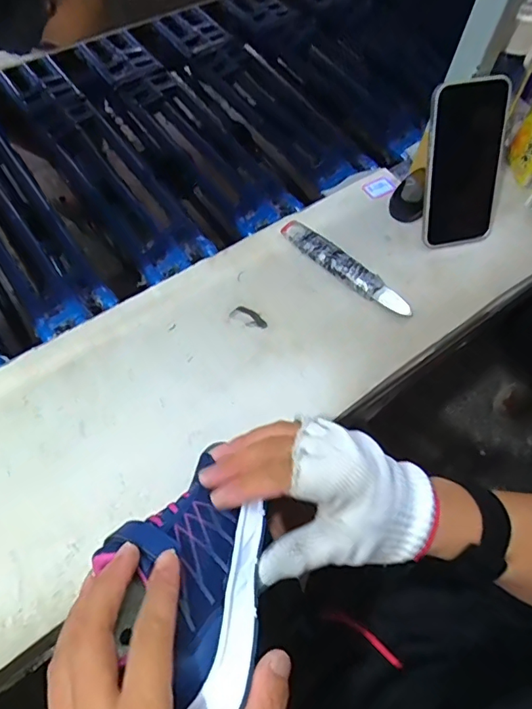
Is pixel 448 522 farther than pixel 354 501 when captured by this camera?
Yes

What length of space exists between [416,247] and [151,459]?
359 mm

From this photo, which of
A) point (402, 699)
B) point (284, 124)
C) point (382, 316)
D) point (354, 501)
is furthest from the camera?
point (284, 124)

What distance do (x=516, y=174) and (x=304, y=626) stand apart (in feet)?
1.849

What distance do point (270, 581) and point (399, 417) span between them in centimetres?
99.3

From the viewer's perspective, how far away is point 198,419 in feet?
1.468

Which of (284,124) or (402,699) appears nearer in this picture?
(402,699)

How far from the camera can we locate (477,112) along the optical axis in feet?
1.607

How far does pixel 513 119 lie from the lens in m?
0.598

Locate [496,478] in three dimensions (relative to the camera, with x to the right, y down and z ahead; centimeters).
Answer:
(56.5, 30.4, 120.4)

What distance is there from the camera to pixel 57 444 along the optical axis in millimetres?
427

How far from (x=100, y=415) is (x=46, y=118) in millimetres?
505

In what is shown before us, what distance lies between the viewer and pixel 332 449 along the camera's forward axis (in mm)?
329

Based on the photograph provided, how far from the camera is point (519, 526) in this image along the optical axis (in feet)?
1.207

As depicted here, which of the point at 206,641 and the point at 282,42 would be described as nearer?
the point at 206,641

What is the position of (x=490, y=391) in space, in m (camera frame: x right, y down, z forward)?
(0.570, 0.094, 1.243)

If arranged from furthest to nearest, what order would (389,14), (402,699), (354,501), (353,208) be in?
(389,14), (353,208), (402,699), (354,501)

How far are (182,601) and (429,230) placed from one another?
1.451 ft

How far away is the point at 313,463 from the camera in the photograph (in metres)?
0.318

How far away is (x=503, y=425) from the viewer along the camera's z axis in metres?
1.197

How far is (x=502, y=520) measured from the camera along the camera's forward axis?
35.7 cm

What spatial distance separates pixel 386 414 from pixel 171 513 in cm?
97.7

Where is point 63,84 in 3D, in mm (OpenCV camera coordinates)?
(-321, -429, 778)
